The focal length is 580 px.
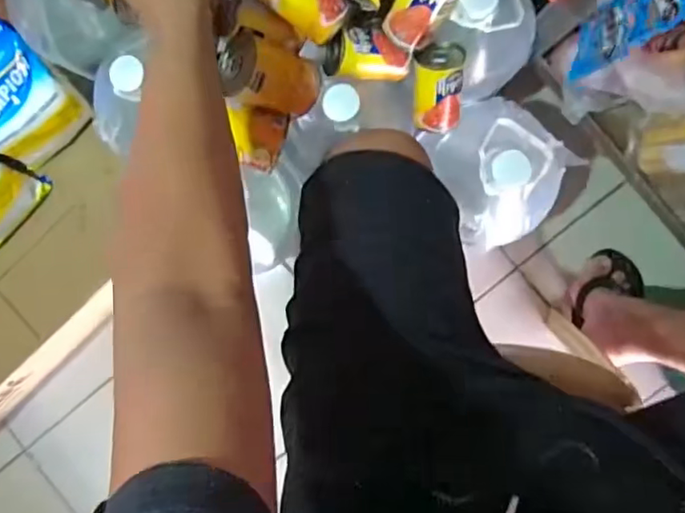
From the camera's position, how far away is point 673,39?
590mm

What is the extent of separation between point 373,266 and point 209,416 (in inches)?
9.41

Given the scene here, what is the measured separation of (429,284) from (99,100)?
1.495 ft

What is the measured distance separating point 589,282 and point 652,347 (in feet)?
0.68

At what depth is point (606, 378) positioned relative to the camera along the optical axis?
619 mm

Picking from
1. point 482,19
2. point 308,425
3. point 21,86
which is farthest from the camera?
point 21,86

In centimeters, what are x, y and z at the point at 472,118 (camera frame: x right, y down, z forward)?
(15.0, -16.6, 69.7)

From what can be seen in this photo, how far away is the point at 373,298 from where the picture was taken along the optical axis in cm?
48.5

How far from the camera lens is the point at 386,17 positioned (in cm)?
60.5

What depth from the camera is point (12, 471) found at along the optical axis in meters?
1.08

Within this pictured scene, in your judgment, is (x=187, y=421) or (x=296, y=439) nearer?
(x=187, y=421)

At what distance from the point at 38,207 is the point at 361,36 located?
28.90 inches

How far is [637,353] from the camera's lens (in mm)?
829

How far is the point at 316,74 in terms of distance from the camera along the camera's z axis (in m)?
0.59

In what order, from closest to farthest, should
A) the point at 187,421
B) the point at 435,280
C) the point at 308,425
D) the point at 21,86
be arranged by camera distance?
the point at 187,421 < the point at 308,425 < the point at 435,280 < the point at 21,86

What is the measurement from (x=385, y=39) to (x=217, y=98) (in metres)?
0.25

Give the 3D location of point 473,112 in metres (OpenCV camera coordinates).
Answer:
(0.152, -0.173, 0.699)

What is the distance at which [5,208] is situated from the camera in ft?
3.17

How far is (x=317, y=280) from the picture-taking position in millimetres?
513

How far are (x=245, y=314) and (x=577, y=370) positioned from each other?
1.279 feet

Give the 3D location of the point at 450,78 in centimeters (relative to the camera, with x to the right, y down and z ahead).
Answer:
(11.1, -19.0, 61.6)

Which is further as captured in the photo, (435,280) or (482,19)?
(482,19)
